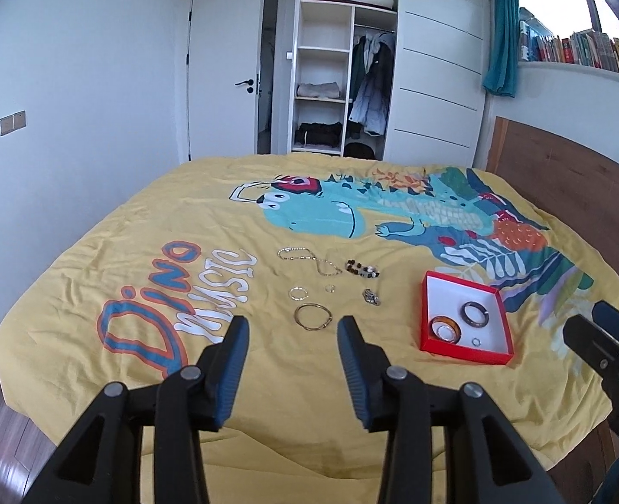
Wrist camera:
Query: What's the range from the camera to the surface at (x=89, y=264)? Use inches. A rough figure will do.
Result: About 20 in
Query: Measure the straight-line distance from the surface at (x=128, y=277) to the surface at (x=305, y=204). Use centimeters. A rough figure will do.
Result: About 60 cm
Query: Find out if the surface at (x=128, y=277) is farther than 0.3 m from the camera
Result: Yes
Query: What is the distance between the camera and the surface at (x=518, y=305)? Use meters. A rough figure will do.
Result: About 0.53 m
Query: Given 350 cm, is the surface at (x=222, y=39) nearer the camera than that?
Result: Yes
